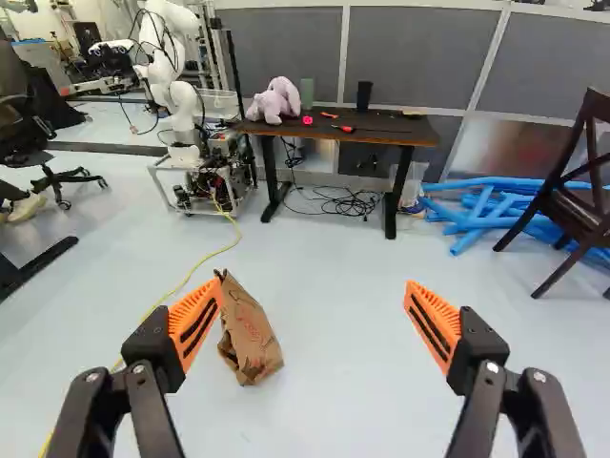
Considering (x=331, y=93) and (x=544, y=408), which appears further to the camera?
(x=331, y=93)

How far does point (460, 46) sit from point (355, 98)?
2.192 feet

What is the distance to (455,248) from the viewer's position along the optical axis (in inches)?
55.28

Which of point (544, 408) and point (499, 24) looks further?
point (499, 24)

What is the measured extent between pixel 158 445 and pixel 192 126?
160.0 cm

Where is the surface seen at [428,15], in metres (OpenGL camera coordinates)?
(0.653, 1.279, -1.253)

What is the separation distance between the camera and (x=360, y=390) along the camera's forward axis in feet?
2.848

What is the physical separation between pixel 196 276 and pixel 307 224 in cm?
77.0

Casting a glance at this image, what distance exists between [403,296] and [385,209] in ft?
2.556

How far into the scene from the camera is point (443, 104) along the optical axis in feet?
4.924

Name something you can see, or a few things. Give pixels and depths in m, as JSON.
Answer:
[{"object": "pale purple plush toy", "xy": [274, 100], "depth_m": 1.235}, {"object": "brown paper bag", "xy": [249, 333], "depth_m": 0.799}, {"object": "grey partition", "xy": [414, 56], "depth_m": 1.387}, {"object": "black cup", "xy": [364, 94], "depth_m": 1.454}, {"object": "green cup", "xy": [307, 93], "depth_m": 1.524}, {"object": "dark-topped table", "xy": [382, 135], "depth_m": 1.173}]

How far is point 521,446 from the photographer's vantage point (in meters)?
0.090

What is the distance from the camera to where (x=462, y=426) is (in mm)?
83

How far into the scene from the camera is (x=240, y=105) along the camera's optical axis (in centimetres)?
149.5

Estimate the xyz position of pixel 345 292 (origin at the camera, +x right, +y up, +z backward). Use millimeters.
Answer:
(166, -282, -1208)

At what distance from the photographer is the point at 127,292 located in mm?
1173

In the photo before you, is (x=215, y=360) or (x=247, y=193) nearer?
(x=215, y=360)

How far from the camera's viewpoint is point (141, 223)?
63.08 inches
